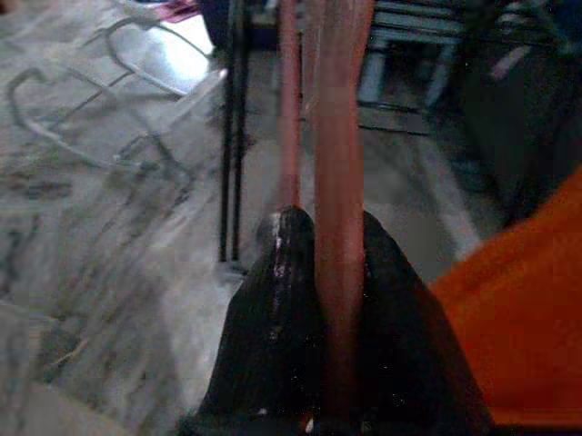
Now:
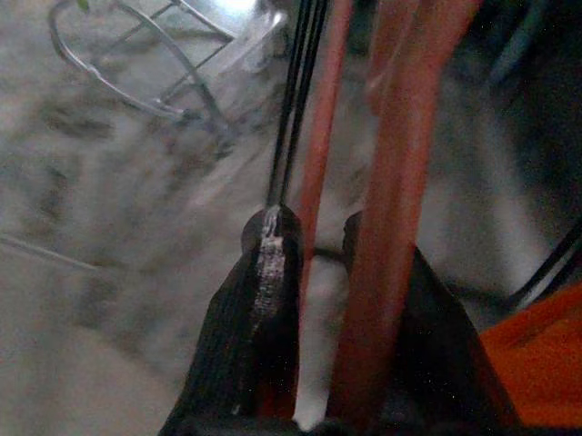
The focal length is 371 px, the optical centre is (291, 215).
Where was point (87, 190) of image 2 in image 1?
[46, 246]
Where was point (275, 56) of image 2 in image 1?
[224, 106]
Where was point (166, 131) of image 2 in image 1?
[125, 184]
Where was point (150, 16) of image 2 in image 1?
[108, 84]
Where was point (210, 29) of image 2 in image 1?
[165, 91]
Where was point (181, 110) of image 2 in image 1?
[138, 163]
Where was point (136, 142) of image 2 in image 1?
[96, 196]
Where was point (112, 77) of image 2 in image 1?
[71, 141]
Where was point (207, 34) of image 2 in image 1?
[163, 95]
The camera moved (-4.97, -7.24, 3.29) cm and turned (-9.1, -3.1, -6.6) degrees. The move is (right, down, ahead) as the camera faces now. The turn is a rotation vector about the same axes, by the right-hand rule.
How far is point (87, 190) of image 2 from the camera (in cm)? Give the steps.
In image 1: (46, 246)
Lens distortion: small
With the camera's turn undone = (46, 246) rotated by (9.1, 3.1, 6.6) degrees = (74, 161)
Shift in y = 161 − 190 = -29 px
Pixels from centre = 161 − 215 = -54 px
Depth = (focal length × move down − pixels from centre × move ahead) / shift = (371 × (-7.24) − (-54) × 3.29) / (-29) = (-2686.04 − (-177.66)) / (-29) = -2508.38 / (-29) = 86.5 cm
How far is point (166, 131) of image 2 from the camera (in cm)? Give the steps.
In image 1: (125, 184)
Lens distortion: small
With the camera's turn undone = (125, 184) rotated by (9.1, 3.1, 6.6) degrees = (152, 107)
Shift in y = 107 − 131 = -24 px
Pixels from centre = 107 − 215 = -108 px
Depth = (focal length × move down − pixels from centre × move ahead) / shift = (371 × (-7.24) − (-108) × 3.29) / (-24) = (-2686.04 − (-355.32)) / (-24) = -2330.72 / (-24) = 97.1 cm
